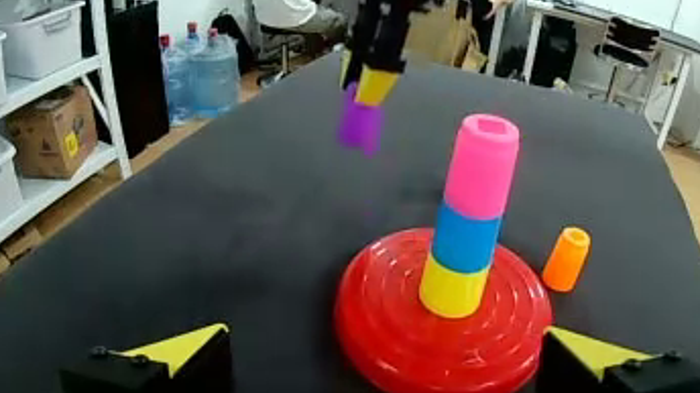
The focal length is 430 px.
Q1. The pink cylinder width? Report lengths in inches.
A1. 1.4 in

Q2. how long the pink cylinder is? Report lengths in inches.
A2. 2.4 in

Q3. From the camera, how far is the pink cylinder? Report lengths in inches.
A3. 9.2 in

